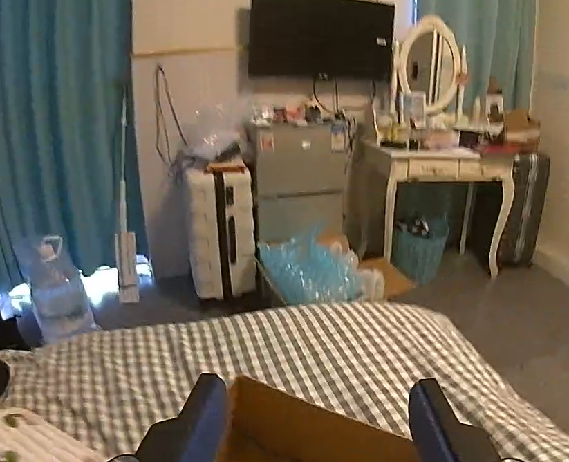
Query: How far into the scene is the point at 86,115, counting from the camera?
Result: 1.9 m
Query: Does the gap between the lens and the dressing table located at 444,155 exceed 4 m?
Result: no
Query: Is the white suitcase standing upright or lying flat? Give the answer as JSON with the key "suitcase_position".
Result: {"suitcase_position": "upright"}
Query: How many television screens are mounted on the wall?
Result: Just one
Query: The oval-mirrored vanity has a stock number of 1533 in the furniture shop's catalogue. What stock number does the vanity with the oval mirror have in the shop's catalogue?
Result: Stock number 1533
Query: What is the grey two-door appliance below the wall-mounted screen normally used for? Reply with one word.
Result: Refrigeration
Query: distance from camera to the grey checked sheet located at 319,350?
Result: 0.6 m
